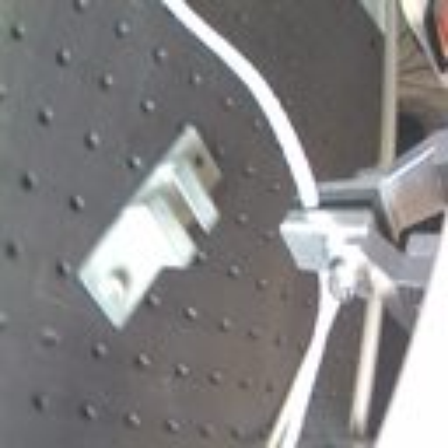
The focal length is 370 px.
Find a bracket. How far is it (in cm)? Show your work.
Location: (155, 225)
Edges: (128, 205), (193, 257)
Span in pixels = √((193 − 128)² + (257 − 205)²) = 83 px
Real span ≈ 3.6 cm
Depth = focal length × real span ÷ span in pixels = 370 × 3.6 ÷ 83 = 16.0 cm
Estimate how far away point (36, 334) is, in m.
0.150
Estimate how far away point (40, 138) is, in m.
0.154
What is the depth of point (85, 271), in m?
0.162
